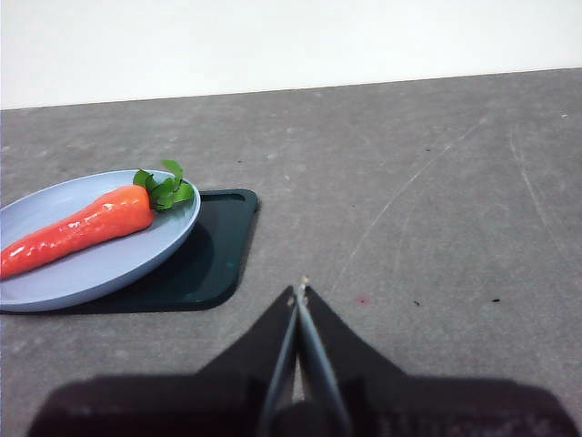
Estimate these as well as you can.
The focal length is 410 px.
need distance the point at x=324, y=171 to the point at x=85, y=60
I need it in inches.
21.4
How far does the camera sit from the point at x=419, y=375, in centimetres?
23.8
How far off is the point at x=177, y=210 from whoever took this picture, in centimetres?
38.7
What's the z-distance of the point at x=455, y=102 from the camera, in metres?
0.612
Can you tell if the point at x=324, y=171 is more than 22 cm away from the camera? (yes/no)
yes
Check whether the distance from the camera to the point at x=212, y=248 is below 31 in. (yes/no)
yes
